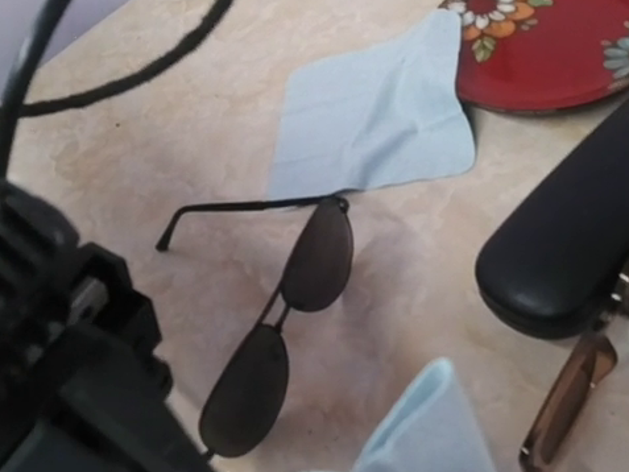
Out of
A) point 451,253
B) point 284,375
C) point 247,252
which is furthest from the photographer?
point 247,252

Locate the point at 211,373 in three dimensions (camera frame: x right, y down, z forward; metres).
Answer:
(-0.055, 0.073, 0.352)

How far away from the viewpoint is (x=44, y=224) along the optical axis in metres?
0.117

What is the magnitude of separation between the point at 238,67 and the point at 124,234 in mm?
163

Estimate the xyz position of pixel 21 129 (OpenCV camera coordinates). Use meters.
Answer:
(-0.276, -0.100, 0.600)

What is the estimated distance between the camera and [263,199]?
41.7 centimetres

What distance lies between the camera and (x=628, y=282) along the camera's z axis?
0.254 m

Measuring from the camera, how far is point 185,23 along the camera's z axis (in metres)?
0.598

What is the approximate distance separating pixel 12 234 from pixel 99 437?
0.078 meters

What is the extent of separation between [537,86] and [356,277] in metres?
0.155

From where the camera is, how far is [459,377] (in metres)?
0.299

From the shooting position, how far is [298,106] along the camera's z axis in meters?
0.458

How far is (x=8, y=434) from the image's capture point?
6.25 inches

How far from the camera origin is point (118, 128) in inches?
20.94

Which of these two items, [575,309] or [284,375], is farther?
[284,375]

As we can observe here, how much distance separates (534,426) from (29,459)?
0.168 meters

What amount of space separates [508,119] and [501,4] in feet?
0.339

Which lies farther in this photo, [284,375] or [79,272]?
[284,375]

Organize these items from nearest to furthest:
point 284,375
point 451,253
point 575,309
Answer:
point 575,309, point 284,375, point 451,253

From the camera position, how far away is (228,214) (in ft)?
1.379

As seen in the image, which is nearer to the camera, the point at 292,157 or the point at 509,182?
the point at 509,182

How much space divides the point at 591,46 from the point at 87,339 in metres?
0.337

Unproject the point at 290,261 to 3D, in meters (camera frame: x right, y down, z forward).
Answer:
(-0.011, 0.012, 0.306)
